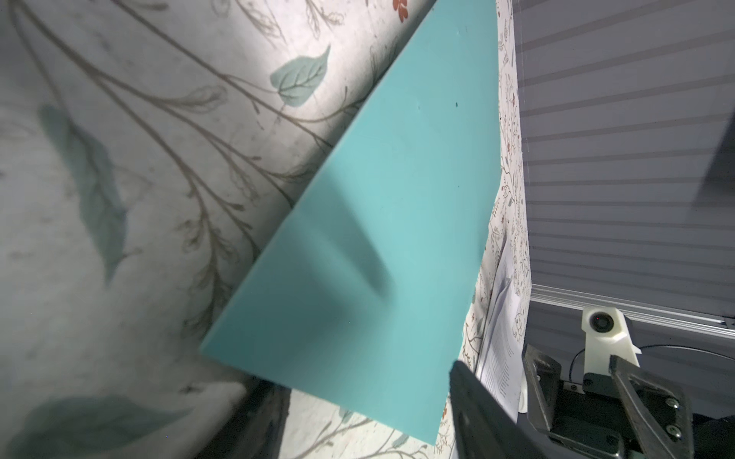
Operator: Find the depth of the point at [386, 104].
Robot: 0.127 m
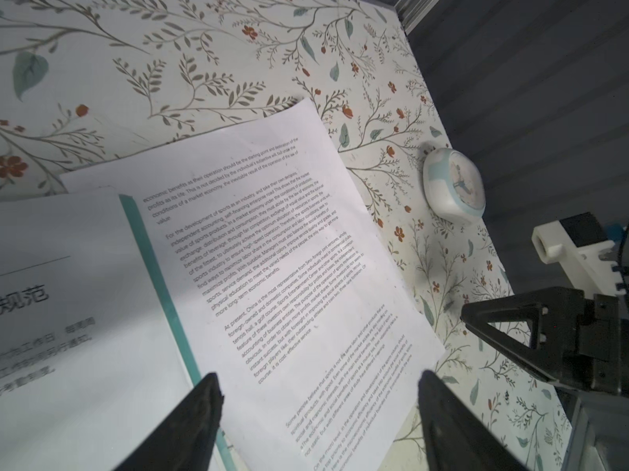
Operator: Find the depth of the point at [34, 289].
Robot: 0.144 m
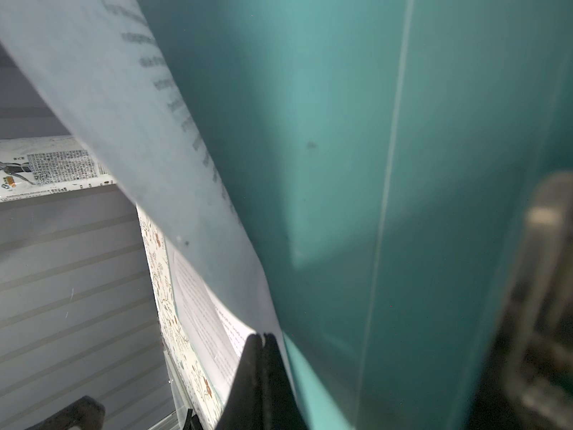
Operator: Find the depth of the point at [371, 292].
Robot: 0.065 m
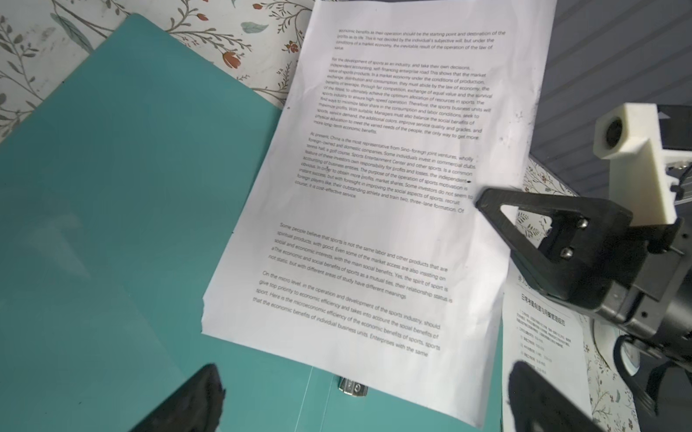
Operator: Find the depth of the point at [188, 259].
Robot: 0.220 m
